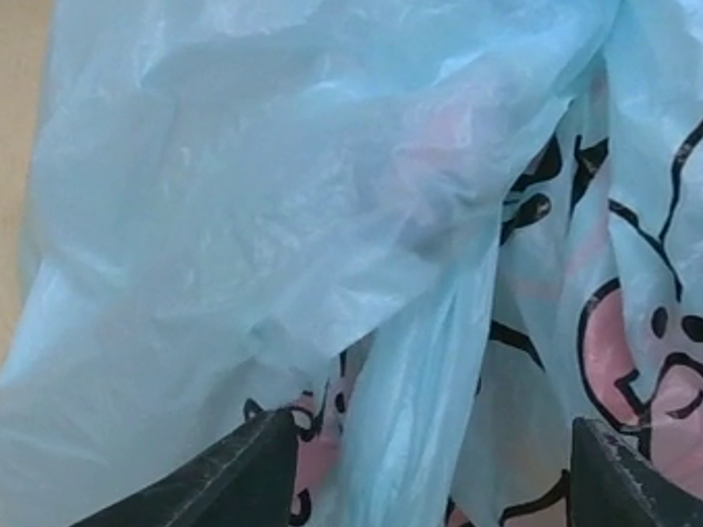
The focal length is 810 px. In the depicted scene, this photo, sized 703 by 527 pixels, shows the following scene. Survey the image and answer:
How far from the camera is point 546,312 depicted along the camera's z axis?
143 millimetres

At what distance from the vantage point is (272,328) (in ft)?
0.464

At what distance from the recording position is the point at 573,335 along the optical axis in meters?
0.140

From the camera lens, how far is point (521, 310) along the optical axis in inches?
5.69

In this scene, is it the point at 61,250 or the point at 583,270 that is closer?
the point at 583,270

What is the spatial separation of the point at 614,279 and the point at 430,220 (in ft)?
0.112

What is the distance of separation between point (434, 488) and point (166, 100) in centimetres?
8.6

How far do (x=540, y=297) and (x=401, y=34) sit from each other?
2.06 inches

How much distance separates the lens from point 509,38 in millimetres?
138

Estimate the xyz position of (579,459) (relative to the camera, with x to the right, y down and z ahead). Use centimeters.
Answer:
(3.8, 3.3, 13.1)

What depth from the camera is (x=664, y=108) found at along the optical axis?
0.129 m

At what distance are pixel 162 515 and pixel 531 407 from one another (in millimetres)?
79

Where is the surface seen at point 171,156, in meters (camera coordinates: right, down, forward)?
(-0.033, -0.020, 0.160)

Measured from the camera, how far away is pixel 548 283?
0.142 metres

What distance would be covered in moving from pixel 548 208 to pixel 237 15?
6.6 cm

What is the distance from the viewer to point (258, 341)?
14.4 centimetres

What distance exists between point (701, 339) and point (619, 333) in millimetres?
15

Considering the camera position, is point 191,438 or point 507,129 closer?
point 507,129

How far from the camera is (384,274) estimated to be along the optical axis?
0.134 m

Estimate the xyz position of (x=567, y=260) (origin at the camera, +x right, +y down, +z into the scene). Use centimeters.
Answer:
(3.8, -0.1, 13.9)

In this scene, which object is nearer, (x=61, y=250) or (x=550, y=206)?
(x=550, y=206)
